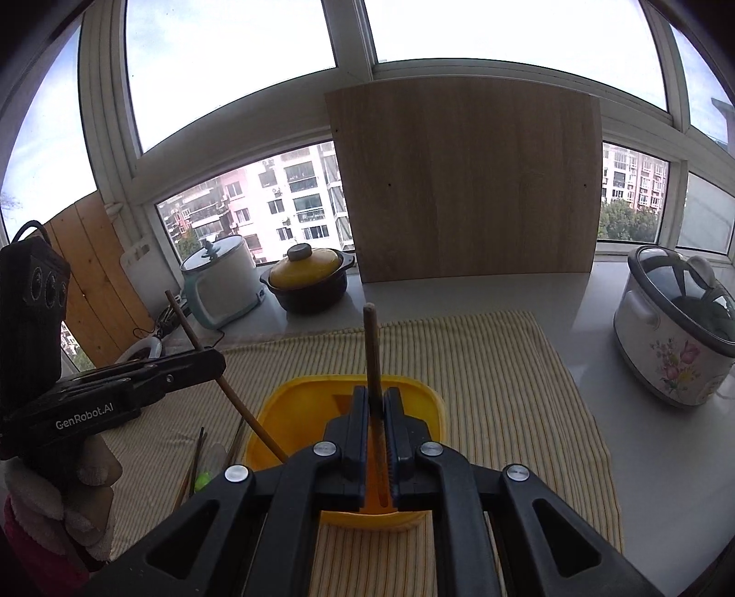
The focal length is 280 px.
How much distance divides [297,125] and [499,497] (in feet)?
1.940

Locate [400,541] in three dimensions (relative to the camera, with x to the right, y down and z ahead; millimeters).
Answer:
(32, 227, 214)

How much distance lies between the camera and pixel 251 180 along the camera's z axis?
0.578 meters

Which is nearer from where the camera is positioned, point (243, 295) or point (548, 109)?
point (548, 109)

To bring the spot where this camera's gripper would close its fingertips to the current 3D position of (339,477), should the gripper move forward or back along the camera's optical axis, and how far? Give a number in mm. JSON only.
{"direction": "back", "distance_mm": 58}

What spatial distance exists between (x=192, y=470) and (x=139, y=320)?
1.616ft

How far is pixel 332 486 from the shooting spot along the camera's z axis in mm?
68

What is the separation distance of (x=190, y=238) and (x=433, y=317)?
2.302 ft

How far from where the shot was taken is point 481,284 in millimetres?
523

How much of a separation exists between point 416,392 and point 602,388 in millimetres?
313

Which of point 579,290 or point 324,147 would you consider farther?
point 324,147

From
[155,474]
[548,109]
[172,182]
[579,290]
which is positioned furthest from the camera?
[172,182]

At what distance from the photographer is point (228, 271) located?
527 millimetres

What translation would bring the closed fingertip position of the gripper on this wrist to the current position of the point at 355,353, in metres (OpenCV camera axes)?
(-0.021, 0.021, 0.302)

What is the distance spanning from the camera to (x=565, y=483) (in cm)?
21.4

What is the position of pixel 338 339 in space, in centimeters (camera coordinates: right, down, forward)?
(-4.8, 3.8, 46.0)

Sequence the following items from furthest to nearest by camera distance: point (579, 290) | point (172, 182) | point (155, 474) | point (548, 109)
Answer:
point (172, 182) → point (579, 290) → point (548, 109) → point (155, 474)

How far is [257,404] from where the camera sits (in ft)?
1.252

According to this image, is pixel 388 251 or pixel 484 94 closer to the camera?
pixel 484 94

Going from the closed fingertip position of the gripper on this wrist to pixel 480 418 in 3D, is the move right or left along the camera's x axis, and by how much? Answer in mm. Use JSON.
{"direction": "right", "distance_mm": 137}

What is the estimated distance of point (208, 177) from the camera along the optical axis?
1.782 feet

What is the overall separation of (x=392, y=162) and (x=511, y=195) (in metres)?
0.234

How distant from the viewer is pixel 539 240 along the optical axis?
486 millimetres

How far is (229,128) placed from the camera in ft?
1.451

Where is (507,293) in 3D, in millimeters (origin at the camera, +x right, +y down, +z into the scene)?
(266, -42, 490)

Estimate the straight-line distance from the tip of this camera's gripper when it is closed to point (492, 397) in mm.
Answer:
263

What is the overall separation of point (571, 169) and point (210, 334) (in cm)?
82.2
